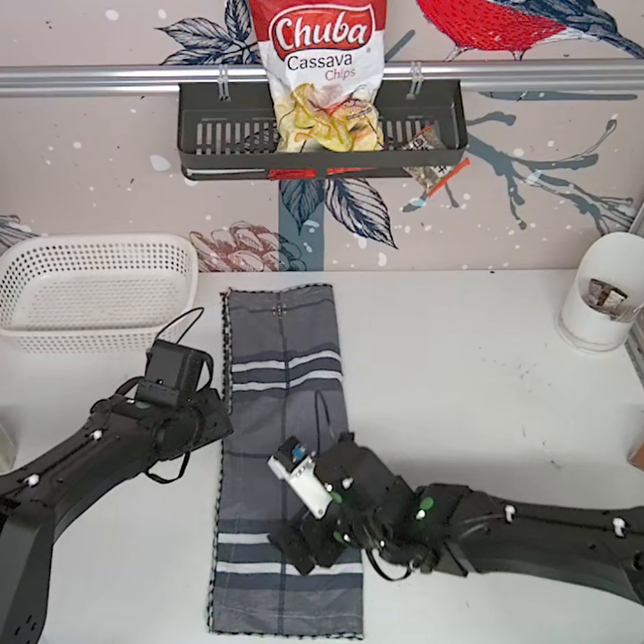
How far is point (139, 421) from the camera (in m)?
0.657
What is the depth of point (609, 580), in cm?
49.7
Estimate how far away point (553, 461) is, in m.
0.991
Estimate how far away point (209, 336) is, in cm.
115.6
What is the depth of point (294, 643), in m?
0.820
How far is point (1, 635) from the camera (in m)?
0.452
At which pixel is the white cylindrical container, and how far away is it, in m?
(618, 273), 1.079 m
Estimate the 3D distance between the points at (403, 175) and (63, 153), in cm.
56.5
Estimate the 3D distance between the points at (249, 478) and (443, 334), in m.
0.440
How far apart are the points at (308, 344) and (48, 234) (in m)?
0.525
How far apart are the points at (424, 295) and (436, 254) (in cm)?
9.2
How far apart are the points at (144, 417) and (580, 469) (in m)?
0.687
